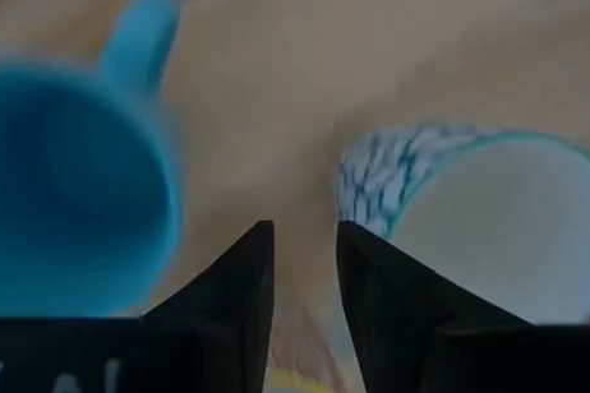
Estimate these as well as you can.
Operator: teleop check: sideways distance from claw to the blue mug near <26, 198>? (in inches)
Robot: Just about 4.4in left.
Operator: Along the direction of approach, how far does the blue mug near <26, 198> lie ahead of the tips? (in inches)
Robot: It's 2.2in.
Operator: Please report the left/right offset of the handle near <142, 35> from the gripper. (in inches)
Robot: It's 1.8in left.
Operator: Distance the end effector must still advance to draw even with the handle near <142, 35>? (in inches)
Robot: Approximately 0.9in.
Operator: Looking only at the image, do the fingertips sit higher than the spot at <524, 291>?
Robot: Yes.
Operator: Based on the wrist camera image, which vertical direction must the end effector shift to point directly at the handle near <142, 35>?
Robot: The answer is up.
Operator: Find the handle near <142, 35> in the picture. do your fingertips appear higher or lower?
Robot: In the picture, the fingertips appear lower than the handle near <142, 35>.
